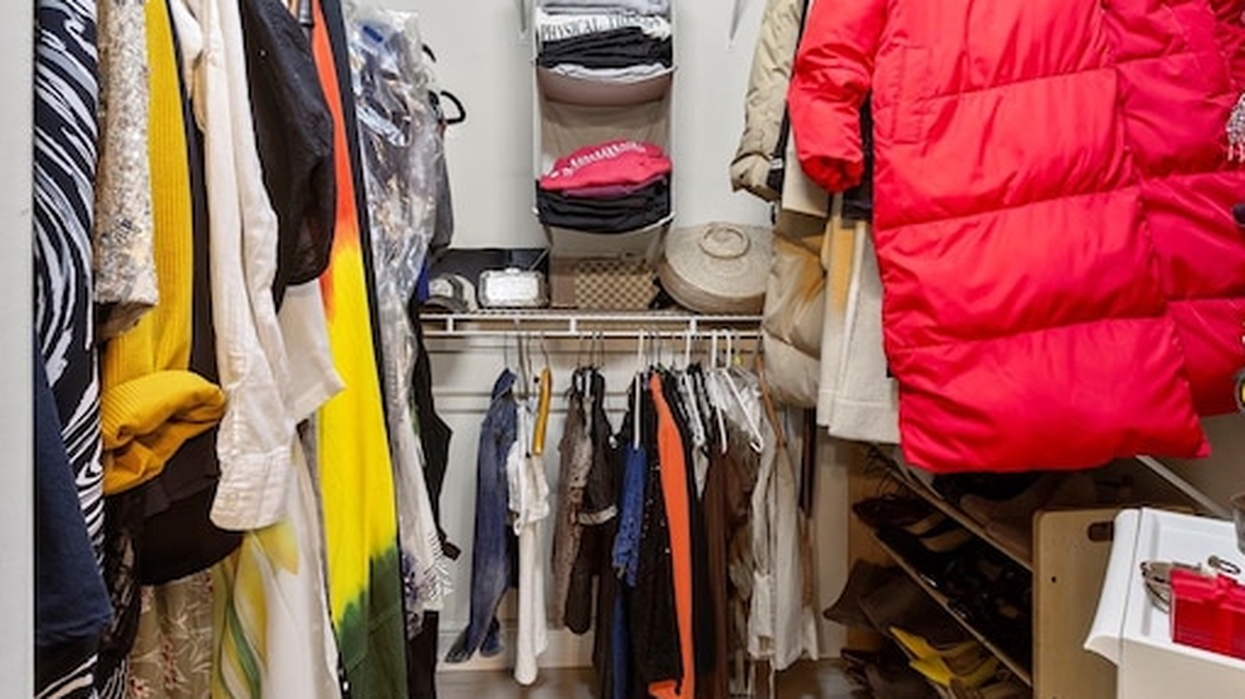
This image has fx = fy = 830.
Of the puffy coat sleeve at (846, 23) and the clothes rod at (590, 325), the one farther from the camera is the clothes rod.
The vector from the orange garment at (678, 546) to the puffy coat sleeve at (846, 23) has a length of one hundred twelve centimetres.
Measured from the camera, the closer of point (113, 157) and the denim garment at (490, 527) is point (113, 157).
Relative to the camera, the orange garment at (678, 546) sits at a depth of one hundred eighty-one centimetres.
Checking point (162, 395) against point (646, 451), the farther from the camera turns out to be point (646, 451).
